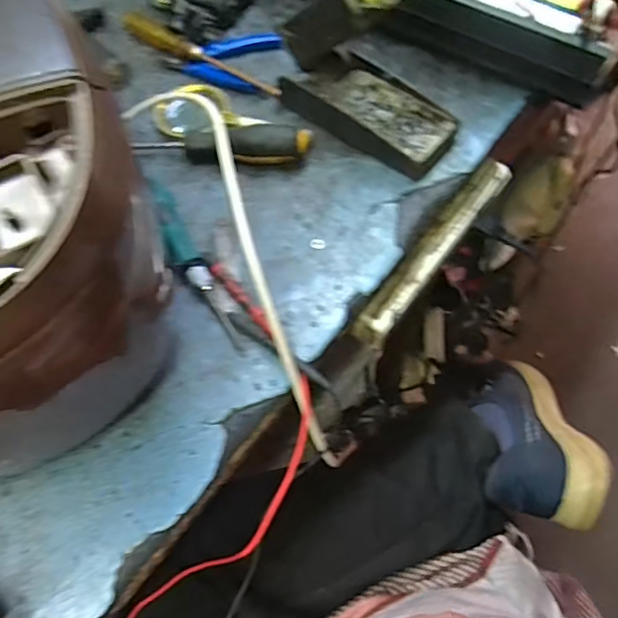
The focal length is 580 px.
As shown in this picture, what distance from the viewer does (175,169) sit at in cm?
52.8

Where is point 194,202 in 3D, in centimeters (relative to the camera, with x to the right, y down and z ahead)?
(-10.2, -9.4, 51.4)

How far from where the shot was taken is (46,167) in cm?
24.9

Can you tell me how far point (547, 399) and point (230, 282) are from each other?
448 millimetres

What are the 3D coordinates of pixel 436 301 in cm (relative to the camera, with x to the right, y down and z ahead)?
(29.1, -1.7, 132.8)

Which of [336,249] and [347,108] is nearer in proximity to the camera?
[336,249]

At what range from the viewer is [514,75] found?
0.564 m

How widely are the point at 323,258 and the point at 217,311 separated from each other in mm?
101

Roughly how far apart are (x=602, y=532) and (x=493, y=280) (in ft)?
1.922

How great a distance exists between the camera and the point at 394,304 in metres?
0.498

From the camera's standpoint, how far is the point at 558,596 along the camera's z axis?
604 mm

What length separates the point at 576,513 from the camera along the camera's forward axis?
57.3 cm

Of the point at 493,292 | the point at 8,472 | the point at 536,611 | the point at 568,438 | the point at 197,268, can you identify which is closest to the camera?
the point at 8,472

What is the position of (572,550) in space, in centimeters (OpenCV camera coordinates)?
(51.8, 47.7, 113.5)

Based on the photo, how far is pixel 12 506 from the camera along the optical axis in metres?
0.393

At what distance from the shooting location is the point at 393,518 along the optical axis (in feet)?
1.843

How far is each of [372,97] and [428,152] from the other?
0.284ft

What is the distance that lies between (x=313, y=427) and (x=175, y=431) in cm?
10.9

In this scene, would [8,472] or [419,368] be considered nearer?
[8,472]

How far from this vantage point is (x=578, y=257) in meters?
1.462

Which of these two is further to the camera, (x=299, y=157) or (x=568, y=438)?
(x=568, y=438)

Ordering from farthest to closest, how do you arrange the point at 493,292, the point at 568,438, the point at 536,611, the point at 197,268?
1. the point at 493,292
2. the point at 568,438
3. the point at 536,611
4. the point at 197,268

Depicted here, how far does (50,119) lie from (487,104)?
437 mm
